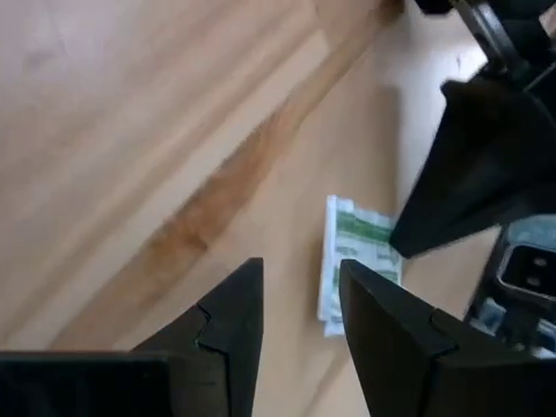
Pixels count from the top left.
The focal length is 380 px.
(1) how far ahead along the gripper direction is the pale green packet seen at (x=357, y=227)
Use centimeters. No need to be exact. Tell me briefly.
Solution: 5 cm along the approach axis.
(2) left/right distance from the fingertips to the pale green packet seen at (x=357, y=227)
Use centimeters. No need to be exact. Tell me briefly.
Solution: Close to 3 cm right.
